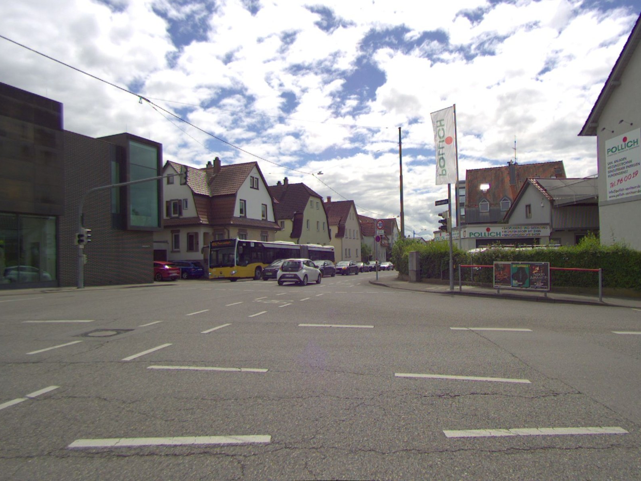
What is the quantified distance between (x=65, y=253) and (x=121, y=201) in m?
4.80

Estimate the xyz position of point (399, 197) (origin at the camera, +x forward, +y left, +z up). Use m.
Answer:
(30.09, -6.12, 3.19)

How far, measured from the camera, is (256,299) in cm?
1223

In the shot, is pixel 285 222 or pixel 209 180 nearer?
pixel 209 180

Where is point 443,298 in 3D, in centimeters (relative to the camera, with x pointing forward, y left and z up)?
(1274, -405, -182)

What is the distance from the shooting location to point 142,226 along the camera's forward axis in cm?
2788

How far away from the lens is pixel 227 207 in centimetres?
3662

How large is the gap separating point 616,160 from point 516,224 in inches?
276

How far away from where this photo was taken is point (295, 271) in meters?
20.9

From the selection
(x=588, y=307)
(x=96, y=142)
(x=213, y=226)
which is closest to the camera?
(x=588, y=307)

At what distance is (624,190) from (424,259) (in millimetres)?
10154

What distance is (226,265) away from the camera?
2768cm

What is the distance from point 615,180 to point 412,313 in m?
17.2

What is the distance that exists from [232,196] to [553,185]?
25995 millimetres

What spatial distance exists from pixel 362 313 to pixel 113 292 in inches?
414

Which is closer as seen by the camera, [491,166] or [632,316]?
[632,316]

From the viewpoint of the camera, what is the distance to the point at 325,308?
33.4ft

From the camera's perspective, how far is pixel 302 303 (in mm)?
11583

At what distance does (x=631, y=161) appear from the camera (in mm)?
18501

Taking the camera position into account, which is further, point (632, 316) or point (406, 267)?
point (406, 267)

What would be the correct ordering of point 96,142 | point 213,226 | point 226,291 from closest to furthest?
point 226,291, point 96,142, point 213,226

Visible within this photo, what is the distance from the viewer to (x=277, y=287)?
59.1 feet

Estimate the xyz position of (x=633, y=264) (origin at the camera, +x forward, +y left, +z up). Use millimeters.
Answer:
(13092, -10805, -793)
